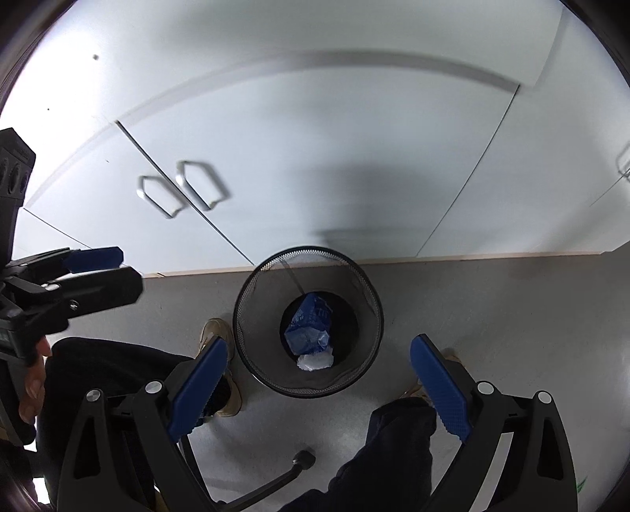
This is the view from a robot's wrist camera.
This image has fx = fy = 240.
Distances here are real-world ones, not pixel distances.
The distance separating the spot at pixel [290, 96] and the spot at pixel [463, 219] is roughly 17.5 in.
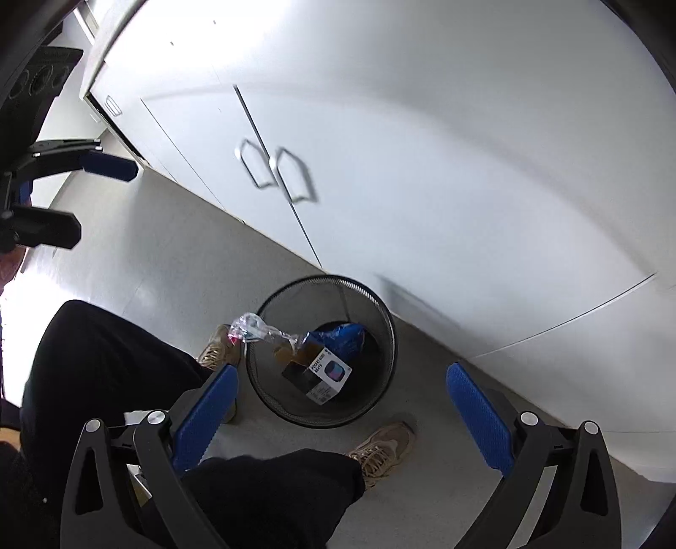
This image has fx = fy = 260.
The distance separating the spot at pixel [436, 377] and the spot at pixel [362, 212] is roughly 20.1 in.
